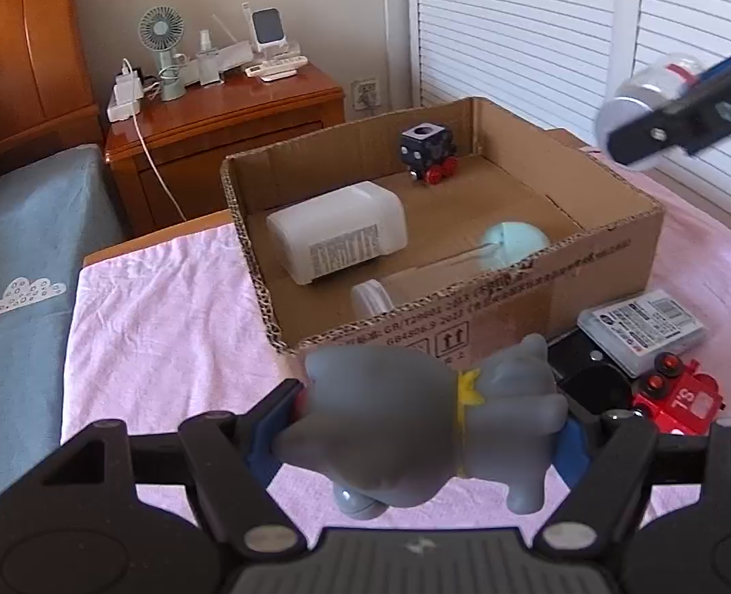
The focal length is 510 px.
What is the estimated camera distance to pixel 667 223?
389mm

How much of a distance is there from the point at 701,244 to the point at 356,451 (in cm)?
38.6

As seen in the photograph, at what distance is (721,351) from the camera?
0.279 meters

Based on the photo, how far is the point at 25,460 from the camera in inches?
14.56

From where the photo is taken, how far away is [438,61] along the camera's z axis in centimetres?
119.8

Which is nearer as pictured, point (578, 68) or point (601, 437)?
point (601, 437)

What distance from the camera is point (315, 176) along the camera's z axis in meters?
0.445

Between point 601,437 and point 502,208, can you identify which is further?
point 502,208

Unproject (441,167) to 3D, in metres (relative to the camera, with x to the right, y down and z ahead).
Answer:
(0.068, -0.117, 0.445)

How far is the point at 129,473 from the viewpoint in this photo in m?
0.074

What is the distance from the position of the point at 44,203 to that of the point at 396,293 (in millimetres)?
747

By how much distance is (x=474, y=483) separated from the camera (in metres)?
0.245

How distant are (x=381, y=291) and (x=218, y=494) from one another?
0.203 meters

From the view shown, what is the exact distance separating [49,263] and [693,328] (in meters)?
0.734

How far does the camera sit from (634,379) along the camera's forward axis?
0.862 ft

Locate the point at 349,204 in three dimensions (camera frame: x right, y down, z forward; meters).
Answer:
(-0.011, -0.063, 0.344)

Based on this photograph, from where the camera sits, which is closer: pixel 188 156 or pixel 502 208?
pixel 502 208
